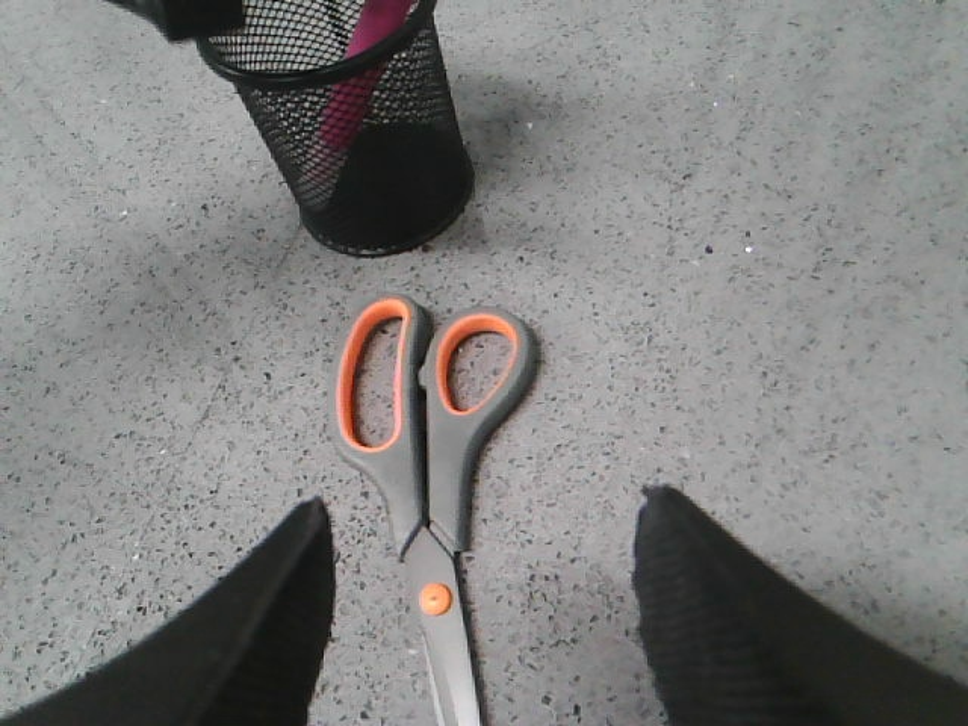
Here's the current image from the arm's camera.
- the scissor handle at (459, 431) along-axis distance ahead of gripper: 13.4 cm
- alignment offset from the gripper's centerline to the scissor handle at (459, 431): left by 0.9 cm, down by 4.8 cm
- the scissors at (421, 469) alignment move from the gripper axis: left by 2.3 cm, down by 5.9 cm
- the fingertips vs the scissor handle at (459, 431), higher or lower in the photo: lower
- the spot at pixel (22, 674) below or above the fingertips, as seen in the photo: below
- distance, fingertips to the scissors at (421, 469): 14.2 cm
